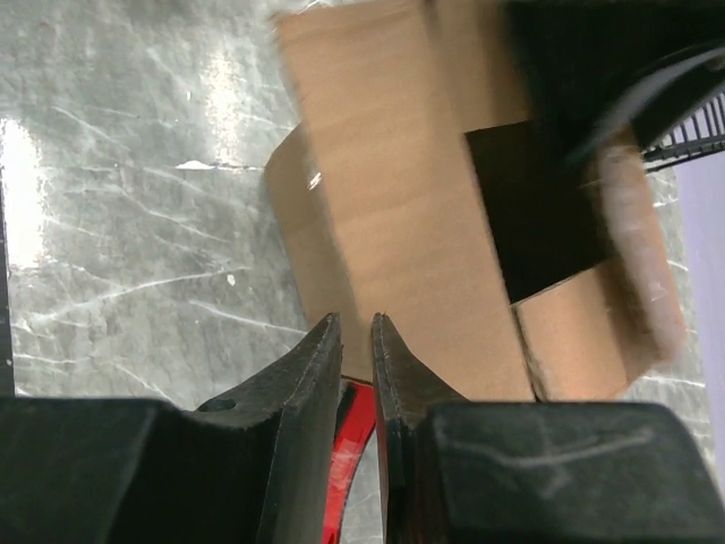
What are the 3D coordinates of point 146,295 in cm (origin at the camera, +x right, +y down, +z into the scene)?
(-15.4, 1.8, 30.4)

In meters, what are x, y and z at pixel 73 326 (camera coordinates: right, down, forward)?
(-0.192, 0.037, 0.284)

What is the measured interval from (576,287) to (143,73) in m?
0.32

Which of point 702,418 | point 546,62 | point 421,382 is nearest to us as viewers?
point 421,382

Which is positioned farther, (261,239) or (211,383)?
(261,239)

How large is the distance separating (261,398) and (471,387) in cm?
9.2

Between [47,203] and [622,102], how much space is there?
32.4 centimetres

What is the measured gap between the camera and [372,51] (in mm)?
146

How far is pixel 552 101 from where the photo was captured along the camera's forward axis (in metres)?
0.17

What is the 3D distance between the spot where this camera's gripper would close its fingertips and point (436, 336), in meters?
0.03

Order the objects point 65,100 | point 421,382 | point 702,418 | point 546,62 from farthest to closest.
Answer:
point 702,418 > point 65,100 > point 546,62 > point 421,382

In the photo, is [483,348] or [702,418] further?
[702,418]

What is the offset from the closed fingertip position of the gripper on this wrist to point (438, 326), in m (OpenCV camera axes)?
(0.028, 0.001, 0.001)

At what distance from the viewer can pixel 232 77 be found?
34.3 cm

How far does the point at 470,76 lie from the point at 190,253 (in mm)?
237

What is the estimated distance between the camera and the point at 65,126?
293mm

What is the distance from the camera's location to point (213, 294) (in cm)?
32.2

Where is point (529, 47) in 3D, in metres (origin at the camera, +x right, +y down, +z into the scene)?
(0.058, -0.082, 0.163)

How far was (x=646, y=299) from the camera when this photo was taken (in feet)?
0.58

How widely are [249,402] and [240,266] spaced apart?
0.878ft

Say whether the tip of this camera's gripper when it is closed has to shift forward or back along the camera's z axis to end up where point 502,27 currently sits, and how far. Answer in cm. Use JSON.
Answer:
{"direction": "forward", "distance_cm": 1.9}

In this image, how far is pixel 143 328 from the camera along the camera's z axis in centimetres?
30.1

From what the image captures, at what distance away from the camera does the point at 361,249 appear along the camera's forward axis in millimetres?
145

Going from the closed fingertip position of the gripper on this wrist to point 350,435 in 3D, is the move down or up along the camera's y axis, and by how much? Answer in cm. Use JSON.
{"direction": "down", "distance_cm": 10.5}

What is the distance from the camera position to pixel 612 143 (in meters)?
0.18

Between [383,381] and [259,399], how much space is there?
0.03 metres

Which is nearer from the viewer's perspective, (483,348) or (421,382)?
(421,382)
